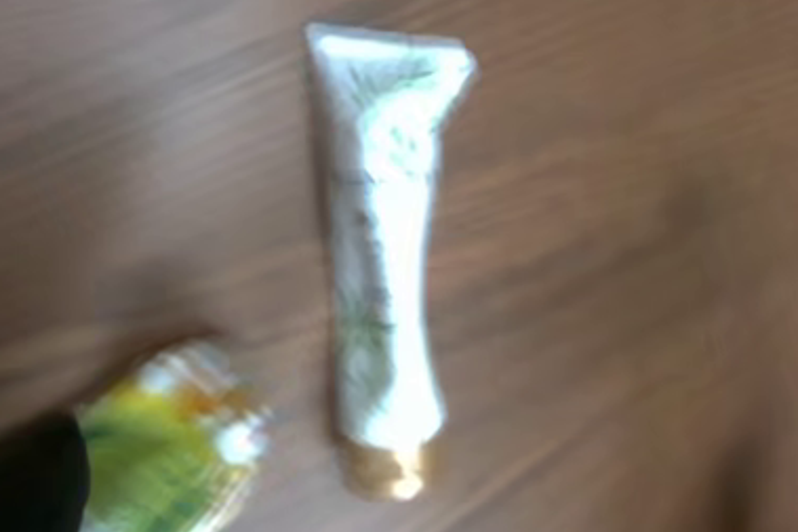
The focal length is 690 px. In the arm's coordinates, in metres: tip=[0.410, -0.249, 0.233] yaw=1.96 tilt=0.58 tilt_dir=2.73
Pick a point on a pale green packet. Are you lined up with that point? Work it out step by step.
Pale green packet: pixel (171, 427)
Spot straight below the gripper: (208, 250)
Error right in the image ~ -0.020 m
Error up in the image ~ -0.066 m
Image right, in the arm's axes = (cos(yaw), sin(yaw)) = (cos(1.96), sin(1.96)) = (-0.379, 0.925)
Image up, in the arm's axes = (-sin(yaw), cos(yaw)) = (-0.925, -0.379)
Move = error right * image right + error up * image up = -0.020 * (-0.379, 0.925) + (-0.066) * (-0.925, -0.379) = (0.069, 0.007) m
Goal = tip + move = (0.410, -0.249) + (0.069, 0.007) = (0.479, -0.242) m
Length of the move = sqrt(0.069**2 + 0.007**2) = 0.069 m
Lined up (within 0.02 m)? 0.069 >= 0.02, so no
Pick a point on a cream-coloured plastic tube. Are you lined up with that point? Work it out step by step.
Cream-coloured plastic tube: pixel (396, 78)
Spot straight below the gripper: (208, 250)
Error right in the image ~ 0.075 m
Error up in the image ~ 0.077 m
Image right, in the arm's axes = (cos(yaw), sin(yaw)) = (cos(1.96), sin(1.96)) = (-0.379, 0.925)
Image up, in the arm's axes = (-sin(yaw), cos(yaw)) = (-0.925, -0.379)
Move = error right * image right + error up * image up = 0.075 * (-0.379, 0.925) + 0.077 * (-0.925, -0.379) = (-0.100, 0.040) m
Goal = tip + move = (0.410, -0.249) + (-0.100, 0.040) = (0.310, -0.209) m
Length of the move = sqrt((-0.100)**2 + 0.040**2) = 0.108 m
Lined up (within 0.02 m)? 0.108 >= 0.02, so no
